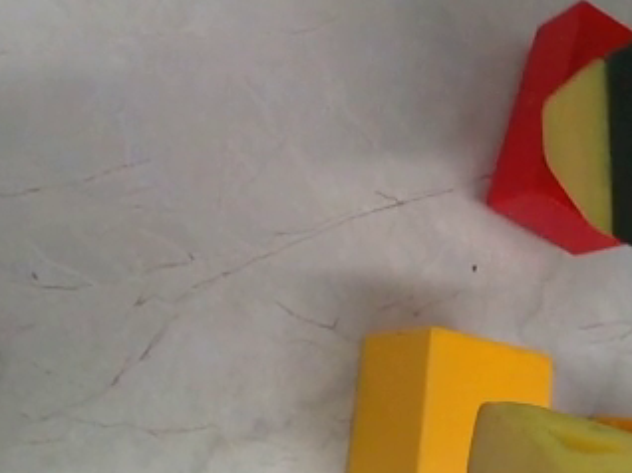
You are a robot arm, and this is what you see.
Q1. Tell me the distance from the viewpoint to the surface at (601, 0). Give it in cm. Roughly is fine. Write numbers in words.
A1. twenty-six centimetres

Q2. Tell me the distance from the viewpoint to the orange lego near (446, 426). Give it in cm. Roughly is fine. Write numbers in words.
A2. seventeen centimetres

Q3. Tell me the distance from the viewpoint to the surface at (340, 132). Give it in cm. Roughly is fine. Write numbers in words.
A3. twenty-one centimetres

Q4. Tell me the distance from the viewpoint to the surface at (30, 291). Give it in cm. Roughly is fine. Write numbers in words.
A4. seventeen centimetres

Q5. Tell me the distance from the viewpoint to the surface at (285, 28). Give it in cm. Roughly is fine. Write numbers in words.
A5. twenty-one centimetres

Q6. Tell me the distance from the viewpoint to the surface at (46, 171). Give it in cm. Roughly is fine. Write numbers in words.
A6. eighteen centimetres

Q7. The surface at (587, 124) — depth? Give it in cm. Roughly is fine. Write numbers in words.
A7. sixteen centimetres

